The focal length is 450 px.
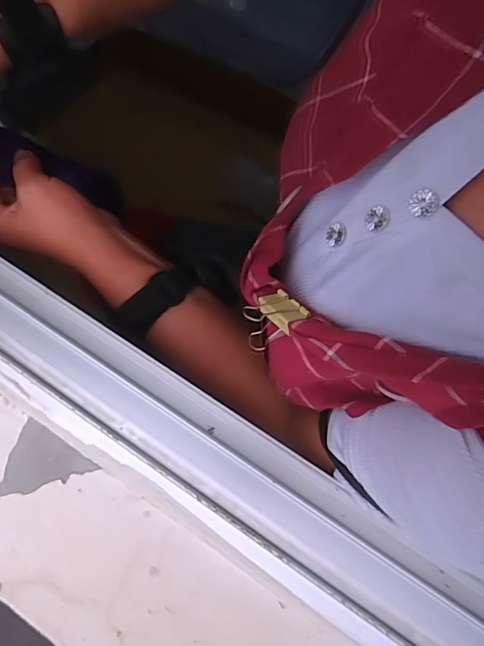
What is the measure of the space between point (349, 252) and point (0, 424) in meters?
0.241

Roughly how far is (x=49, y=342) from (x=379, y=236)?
0.708ft

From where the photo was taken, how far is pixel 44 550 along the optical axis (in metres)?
0.272

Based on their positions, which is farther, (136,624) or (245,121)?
(245,121)

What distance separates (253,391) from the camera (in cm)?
30.6

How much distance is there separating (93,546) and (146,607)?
48 mm

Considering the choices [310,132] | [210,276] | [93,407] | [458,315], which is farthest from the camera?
[210,276]

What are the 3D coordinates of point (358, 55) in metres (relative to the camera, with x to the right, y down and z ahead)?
(0.058, -0.134, 0.227)

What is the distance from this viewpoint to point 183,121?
4.100ft

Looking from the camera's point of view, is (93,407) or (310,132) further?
(93,407)

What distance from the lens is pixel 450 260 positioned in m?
0.191

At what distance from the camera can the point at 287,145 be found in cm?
28.6

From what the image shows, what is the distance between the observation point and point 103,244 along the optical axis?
328 millimetres

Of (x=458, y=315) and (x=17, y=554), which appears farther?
(x=17, y=554)

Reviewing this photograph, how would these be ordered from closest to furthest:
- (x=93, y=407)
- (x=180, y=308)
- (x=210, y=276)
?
(x=93, y=407)
(x=180, y=308)
(x=210, y=276)

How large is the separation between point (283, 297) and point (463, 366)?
9.8cm

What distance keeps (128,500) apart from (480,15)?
0.297 metres

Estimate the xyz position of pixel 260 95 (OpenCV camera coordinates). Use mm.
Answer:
(51, -629, 1253)

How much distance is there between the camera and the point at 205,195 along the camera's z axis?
1347mm

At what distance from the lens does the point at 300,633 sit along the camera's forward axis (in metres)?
0.258

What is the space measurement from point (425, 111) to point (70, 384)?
0.816ft

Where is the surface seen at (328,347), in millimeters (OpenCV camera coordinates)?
(39, 11, 207)

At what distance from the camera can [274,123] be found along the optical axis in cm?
130.2
